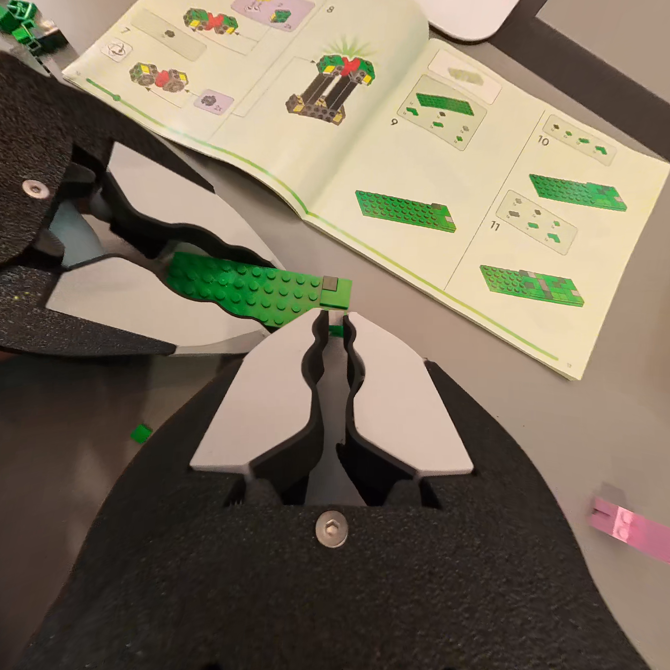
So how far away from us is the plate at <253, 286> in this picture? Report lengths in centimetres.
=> I'd say 14.9 centimeters.
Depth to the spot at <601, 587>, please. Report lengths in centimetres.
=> Depth: 15.6 centimeters.
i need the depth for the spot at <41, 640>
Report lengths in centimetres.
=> The camera is 4.1 centimeters from the spot at <41, 640>.
